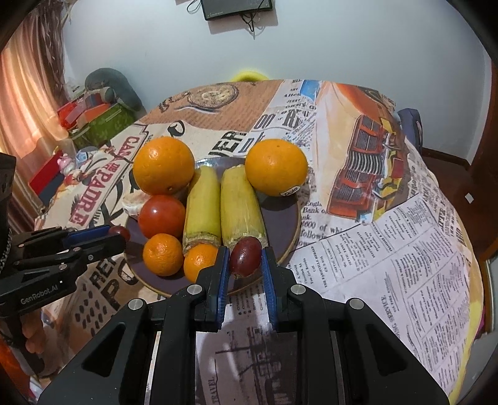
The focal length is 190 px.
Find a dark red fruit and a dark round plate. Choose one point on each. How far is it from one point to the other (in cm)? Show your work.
Dark red fruit: at (244, 262), depth ≈ 11.2 cm
Dark round plate: at (280, 212), depth ≈ 18.5 cm
Gap in the image plane ≈ 4.5 cm
Depth gap = 18.5 - 11.2 = 7.3 cm
Total distance = √(gap in the image plane² + depth gap²) = √(4.5² + 7.3²) = 8.6 cm
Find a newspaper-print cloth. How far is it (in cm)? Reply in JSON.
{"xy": [382, 238], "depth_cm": 15.0}
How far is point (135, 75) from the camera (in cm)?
104.7
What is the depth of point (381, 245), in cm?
14.5
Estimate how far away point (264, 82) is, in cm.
46.1
